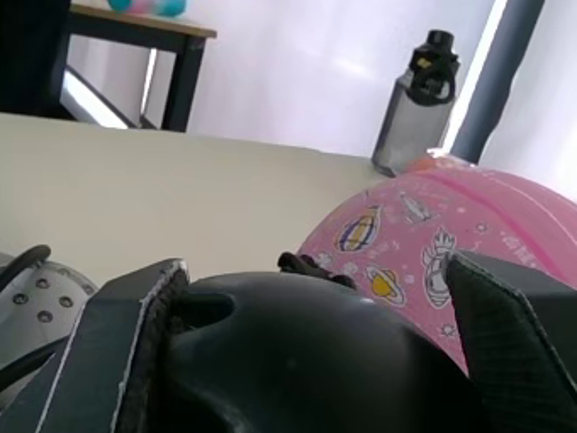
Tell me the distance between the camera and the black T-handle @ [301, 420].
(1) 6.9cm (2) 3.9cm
(1)
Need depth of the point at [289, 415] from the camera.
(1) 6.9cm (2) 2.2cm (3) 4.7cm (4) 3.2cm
(1)
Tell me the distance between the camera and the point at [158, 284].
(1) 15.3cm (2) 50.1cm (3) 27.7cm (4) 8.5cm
(4)
